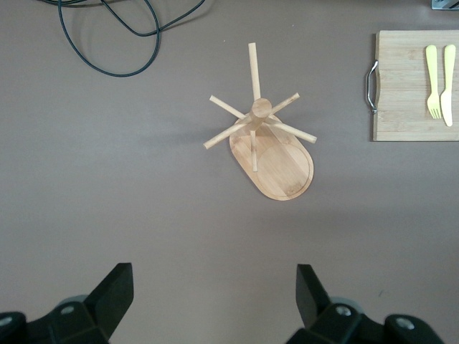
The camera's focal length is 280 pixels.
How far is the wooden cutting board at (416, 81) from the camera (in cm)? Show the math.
Actual span ≈ 23.7 cm
Endpoints: (416, 31), (416, 140)
Apparent span = 140 - 31 = 109 px
Distance from the camera = focal length × actual span / apparent span = 280 × 23.7 / 109 = 60.9 cm
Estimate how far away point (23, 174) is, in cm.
63.7
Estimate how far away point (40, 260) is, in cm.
64.9
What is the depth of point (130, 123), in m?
0.630
